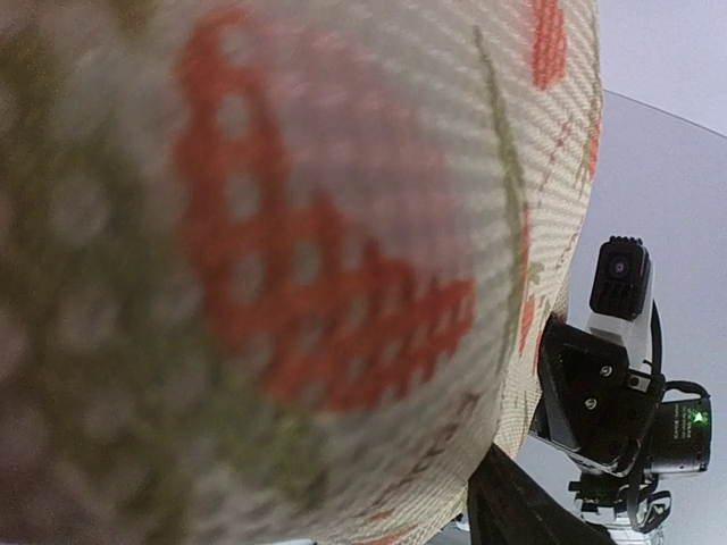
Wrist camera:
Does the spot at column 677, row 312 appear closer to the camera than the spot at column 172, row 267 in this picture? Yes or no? No.
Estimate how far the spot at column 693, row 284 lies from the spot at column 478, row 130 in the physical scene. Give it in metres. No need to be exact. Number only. 0.79
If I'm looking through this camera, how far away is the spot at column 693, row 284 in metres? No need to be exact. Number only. 0.54
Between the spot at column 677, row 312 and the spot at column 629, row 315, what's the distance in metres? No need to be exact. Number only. 0.56
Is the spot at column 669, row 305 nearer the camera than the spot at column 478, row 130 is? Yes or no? No.
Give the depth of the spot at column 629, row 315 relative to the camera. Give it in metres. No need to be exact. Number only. 0.20
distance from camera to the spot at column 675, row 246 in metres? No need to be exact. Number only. 0.56
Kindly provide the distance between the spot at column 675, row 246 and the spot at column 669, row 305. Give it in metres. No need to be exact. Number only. 0.11
